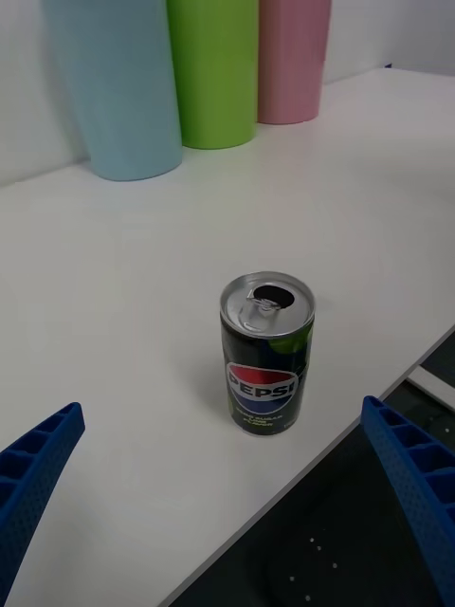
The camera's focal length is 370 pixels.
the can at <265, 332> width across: 4.9cm
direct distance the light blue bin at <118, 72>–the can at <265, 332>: 45.2cm
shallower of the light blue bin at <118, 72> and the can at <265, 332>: The can
